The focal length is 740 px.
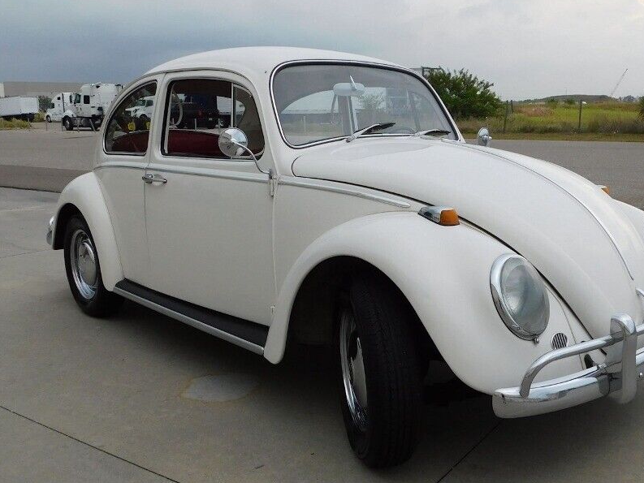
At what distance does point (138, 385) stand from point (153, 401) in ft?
0.82

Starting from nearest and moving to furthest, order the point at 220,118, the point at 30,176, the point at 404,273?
the point at 404,273, the point at 220,118, the point at 30,176

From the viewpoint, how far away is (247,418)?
354 centimetres

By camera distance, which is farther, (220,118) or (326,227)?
(220,118)

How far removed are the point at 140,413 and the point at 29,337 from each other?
163cm

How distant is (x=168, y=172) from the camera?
13.9ft

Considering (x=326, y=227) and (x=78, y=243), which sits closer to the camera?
(x=326, y=227)

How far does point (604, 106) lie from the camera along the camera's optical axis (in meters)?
29.8

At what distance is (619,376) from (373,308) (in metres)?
0.93

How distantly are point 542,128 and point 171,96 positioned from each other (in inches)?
1013

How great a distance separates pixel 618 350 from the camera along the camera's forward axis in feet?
8.78

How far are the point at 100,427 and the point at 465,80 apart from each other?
3738 centimetres

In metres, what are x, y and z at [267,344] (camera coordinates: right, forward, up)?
(-0.24, 3.37, -0.47)

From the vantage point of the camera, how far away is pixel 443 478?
291cm

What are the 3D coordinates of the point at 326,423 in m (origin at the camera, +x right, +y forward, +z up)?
(0.02, 3.47, -0.85)

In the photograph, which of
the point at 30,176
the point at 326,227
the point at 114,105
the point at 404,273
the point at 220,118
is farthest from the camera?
the point at 30,176

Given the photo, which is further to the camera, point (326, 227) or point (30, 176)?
point (30, 176)

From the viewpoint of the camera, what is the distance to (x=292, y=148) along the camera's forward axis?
11.7ft

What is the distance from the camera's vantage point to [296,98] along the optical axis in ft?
12.3

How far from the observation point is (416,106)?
13.9 feet

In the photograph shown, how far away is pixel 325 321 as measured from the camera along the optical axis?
3422mm

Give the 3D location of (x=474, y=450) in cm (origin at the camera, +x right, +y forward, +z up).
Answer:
(65, 310, -88)

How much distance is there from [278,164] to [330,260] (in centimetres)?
69
